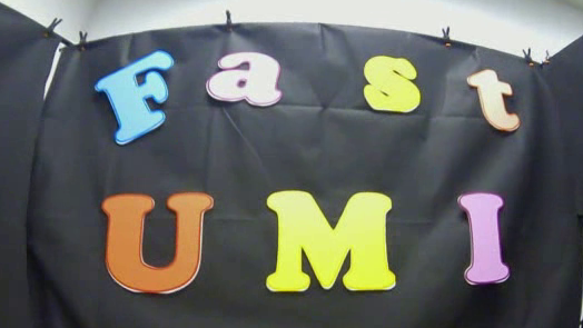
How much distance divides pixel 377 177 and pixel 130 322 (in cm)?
78.9

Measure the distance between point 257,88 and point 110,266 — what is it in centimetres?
69.3

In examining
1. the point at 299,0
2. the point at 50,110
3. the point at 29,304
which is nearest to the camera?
the point at 29,304

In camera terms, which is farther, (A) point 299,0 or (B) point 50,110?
(A) point 299,0

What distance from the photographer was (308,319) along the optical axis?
30.22 inches

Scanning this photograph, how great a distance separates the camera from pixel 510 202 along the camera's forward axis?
878 mm

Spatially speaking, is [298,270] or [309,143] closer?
[298,270]

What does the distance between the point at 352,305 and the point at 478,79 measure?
0.944m

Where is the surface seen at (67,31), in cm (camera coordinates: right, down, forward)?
(-83.5, -67.6, 111.9)

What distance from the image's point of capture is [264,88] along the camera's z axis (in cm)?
103.2

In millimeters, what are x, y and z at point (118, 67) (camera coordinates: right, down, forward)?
(-541, -398, 1038)

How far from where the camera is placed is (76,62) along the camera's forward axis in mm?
1031

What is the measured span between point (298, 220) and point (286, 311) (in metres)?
0.260

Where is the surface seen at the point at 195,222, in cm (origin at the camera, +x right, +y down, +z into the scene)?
(-24.3, 16.3, 86.4)

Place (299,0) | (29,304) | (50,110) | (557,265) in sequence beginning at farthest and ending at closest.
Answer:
(299,0)
(50,110)
(557,265)
(29,304)

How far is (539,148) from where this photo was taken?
95.1 centimetres

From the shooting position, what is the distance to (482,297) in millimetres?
800

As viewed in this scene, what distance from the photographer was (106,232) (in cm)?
84.0

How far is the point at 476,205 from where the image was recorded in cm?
88.8

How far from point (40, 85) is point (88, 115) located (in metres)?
0.223

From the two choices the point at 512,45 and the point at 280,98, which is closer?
the point at 280,98

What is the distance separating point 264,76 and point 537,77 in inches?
39.31

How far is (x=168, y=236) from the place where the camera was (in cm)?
84.8
